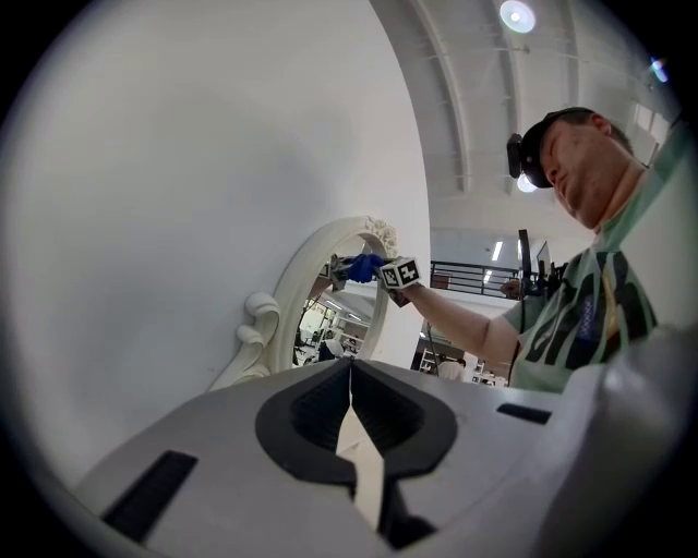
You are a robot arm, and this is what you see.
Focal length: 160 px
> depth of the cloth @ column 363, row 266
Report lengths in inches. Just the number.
21.7
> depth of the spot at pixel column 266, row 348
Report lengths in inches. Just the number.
10.9
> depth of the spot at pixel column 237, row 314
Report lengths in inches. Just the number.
10.2
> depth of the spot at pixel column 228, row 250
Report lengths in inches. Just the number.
9.3
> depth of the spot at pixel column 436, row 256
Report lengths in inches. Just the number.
210.8
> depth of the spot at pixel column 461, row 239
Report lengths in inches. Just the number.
183.6
